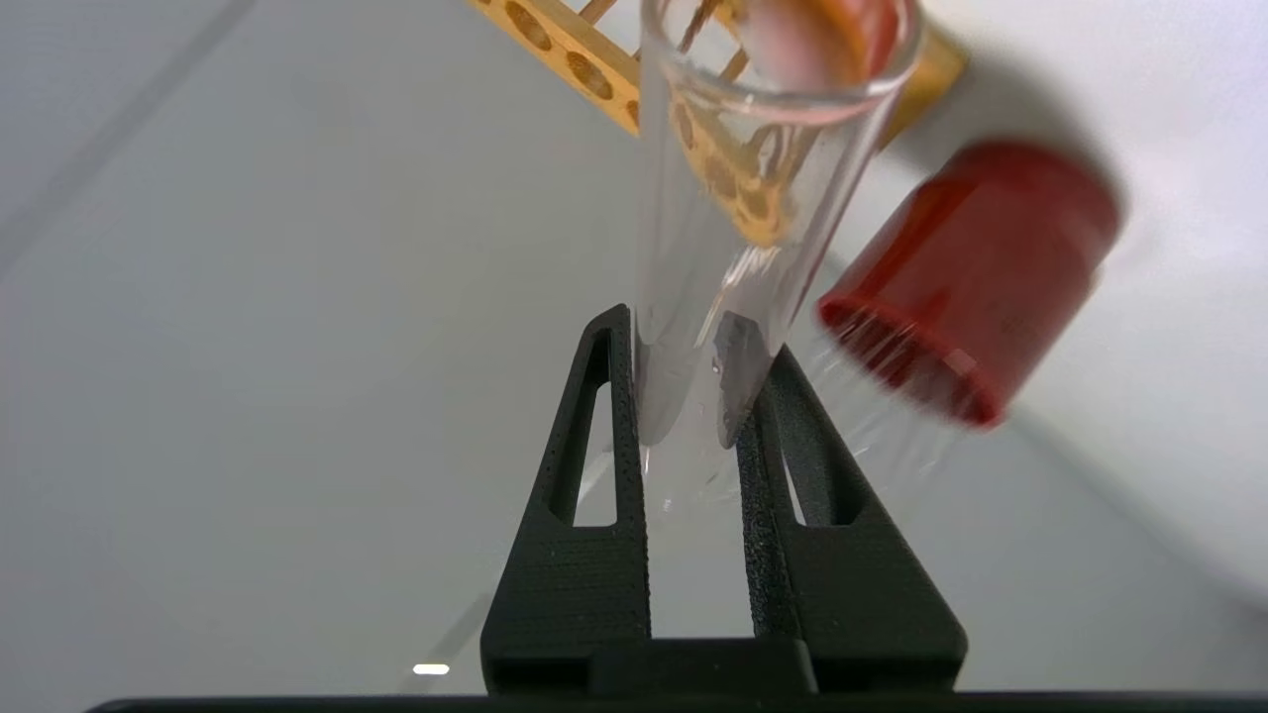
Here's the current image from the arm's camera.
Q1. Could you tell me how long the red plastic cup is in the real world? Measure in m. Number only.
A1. 0.110

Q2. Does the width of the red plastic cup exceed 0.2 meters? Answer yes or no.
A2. No.

